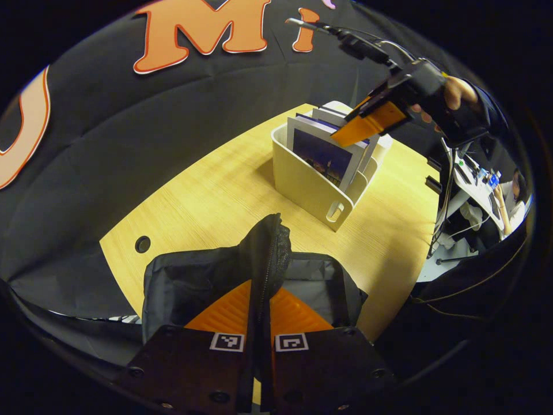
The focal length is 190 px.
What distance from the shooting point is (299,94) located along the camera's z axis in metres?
0.684

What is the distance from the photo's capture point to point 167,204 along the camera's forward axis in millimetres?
479

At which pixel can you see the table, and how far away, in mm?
(197, 196), 498 mm

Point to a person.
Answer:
(511, 196)

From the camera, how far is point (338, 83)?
774 mm

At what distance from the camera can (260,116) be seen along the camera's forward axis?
632mm

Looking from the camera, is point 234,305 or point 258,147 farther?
point 258,147

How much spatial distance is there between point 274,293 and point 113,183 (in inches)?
19.70

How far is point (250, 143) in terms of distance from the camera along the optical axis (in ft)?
2.062

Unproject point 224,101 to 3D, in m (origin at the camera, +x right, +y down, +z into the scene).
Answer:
(-0.140, -0.357, 0.446)

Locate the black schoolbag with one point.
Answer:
(209, 277)

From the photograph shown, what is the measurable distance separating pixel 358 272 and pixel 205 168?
0.562 metres

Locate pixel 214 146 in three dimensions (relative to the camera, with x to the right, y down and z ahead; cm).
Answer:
(-21.0, -24.5, 58.4)

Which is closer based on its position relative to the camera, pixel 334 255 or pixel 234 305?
pixel 234 305

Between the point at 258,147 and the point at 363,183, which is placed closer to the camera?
the point at 363,183

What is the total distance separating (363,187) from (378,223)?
161mm

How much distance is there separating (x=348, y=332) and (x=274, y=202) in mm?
437

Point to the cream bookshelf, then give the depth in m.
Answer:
(313, 187), 0.389 m

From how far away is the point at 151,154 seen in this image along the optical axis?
391mm

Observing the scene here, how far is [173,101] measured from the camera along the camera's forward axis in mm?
318

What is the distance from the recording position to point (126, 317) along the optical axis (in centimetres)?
45.0
